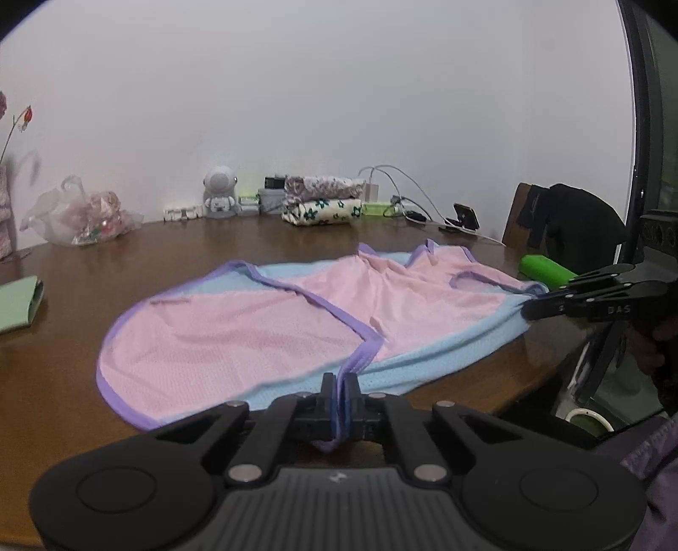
**Out of pixel (257, 307) and pixel (581, 225), which one is the farther away?**
Pixel (581, 225)

**I'd like the distance from the camera to pixel (161, 241). Give it in inches.**
20.1 inches

**I need to know which of pixel (473, 82) and pixel (365, 90) is farther from the camera.**
Pixel (473, 82)

**Q: distance between pixel (558, 215) and pixel (473, 82) in inches?**
24.4 inches

**Could you estimate how far pixel (558, 215) is from the camera in inches?**
33.0 inches

**the depth at pixel (559, 149) in inches?**
38.4 inches

